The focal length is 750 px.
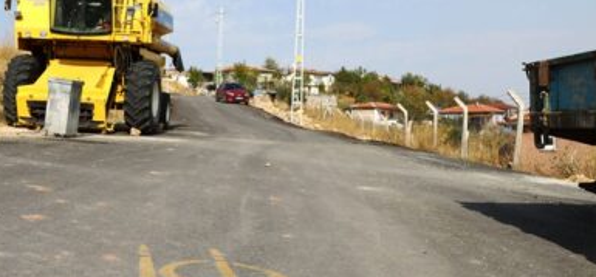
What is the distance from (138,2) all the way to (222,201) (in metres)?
10.6

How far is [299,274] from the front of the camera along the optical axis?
5217mm

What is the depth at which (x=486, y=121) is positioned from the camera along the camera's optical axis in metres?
24.1

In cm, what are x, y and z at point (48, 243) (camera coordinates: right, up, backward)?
(-184, -78, -538)

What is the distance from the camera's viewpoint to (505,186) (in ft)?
40.7

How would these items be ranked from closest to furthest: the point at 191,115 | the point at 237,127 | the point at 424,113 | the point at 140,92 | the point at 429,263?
1. the point at 429,263
2. the point at 140,92
3. the point at 237,127
4. the point at 191,115
5. the point at 424,113

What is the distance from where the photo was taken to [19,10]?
17.1 m

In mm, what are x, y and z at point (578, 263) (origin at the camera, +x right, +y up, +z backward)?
(2224, -1008, -6373)

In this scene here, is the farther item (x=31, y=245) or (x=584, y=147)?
(x=584, y=147)

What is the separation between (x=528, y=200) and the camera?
10558 mm

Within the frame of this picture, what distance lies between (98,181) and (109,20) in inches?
375

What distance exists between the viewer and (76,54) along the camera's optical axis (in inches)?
710

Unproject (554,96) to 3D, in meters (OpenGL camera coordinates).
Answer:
(2.46, 0.40, -7.68)

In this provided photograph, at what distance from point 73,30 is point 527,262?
13.6 m

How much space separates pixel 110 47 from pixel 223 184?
9444mm

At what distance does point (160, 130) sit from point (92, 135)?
389 cm

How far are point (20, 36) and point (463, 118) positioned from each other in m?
11.4

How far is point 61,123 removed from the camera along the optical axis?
50.2ft

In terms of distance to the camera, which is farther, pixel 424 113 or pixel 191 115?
pixel 424 113

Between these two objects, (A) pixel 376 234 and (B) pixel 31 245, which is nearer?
(B) pixel 31 245

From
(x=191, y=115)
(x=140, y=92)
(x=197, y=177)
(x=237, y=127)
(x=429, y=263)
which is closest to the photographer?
(x=429, y=263)

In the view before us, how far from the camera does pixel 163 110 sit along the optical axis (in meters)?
20.7

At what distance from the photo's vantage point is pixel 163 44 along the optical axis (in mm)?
20607
